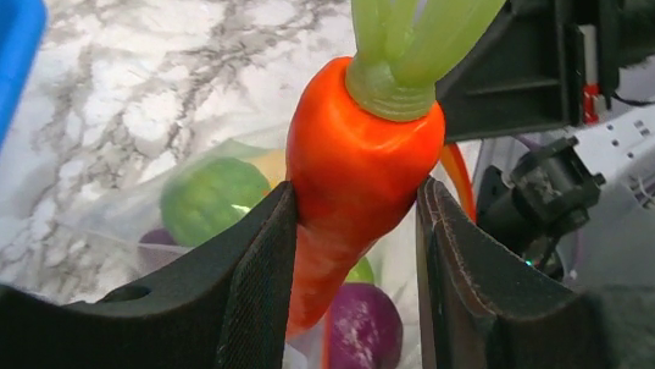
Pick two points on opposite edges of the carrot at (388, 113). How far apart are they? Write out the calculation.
Actual size ≈ 3.7 cm
Opposite edges: (306, 87), (444, 131)
Size in pixels = √((444 - 306)² + (131 - 87)²) = 145 px
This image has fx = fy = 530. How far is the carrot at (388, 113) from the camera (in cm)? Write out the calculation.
Distance = focal length × actual size / size in pixels = 530 × 3.7 / 145 = 13.5 cm
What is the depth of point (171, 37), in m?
0.565
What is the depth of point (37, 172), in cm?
40.8
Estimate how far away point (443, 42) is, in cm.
11.1
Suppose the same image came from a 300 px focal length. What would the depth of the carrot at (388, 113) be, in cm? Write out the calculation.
Distance = focal length × actual size / size in pixels = 300 × 3.7 / 145 = 7.7 cm
